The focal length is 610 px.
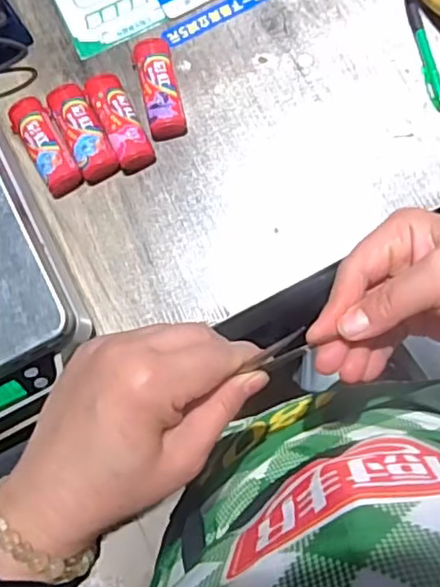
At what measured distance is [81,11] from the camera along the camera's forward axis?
2.020 feet

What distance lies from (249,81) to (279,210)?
136 millimetres

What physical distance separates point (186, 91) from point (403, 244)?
350 millimetres

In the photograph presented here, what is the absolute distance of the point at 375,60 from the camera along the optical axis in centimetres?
57.8

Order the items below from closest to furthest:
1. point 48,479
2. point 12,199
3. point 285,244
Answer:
1. point 48,479
2. point 12,199
3. point 285,244

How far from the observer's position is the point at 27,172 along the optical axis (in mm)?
588

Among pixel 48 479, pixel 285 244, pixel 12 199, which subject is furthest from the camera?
pixel 285 244

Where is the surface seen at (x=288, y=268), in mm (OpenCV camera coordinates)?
(63, -24, 551)

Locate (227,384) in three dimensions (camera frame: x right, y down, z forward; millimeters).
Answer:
(5, 47, 324)

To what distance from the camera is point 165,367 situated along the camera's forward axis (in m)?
0.292

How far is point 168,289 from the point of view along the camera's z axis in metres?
0.564

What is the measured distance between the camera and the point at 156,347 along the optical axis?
303 millimetres

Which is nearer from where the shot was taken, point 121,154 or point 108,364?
point 108,364

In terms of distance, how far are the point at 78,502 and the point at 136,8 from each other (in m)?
0.503

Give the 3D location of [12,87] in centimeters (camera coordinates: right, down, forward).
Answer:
(-20.7, -20.8, 61.3)

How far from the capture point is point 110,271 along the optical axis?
57.3 centimetres

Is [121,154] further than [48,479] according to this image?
Yes

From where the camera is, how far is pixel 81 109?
571 millimetres

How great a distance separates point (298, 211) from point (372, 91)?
143 millimetres

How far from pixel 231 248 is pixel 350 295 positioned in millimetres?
257

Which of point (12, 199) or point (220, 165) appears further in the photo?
point (220, 165)

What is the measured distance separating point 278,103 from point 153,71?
12.4cm

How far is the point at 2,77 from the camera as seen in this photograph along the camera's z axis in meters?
0.619
